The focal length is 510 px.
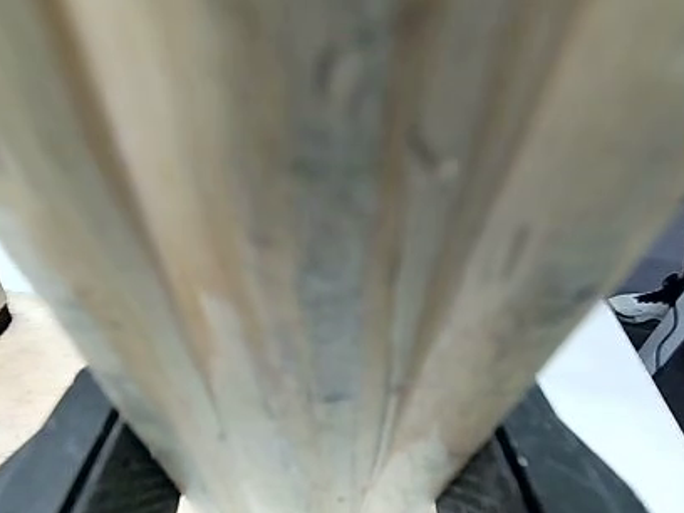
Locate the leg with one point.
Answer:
[302,225]

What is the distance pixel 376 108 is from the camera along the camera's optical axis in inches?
1.41

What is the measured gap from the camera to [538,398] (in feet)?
0.214

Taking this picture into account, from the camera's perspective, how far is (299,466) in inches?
2.42

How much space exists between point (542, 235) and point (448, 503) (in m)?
0.047

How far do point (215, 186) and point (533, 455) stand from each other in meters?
0.047

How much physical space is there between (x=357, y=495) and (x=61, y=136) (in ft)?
0.185

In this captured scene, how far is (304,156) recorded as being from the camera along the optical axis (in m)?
0.038

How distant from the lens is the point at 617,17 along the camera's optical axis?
0.034 metres

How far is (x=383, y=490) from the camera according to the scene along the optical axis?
67 millimetres

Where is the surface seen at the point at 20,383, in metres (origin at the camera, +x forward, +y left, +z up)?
(0.187, 0.124, -0.049)

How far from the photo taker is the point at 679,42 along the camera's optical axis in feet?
0.114

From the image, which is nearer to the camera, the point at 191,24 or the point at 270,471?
the point at 191,24

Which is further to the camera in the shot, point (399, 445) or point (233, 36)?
point (399, 445)

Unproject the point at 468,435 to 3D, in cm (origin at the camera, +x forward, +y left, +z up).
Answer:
(6.2, -1.6, -2.2)

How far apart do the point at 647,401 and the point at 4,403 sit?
29.1 centimetres

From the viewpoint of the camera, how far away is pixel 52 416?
0.060m
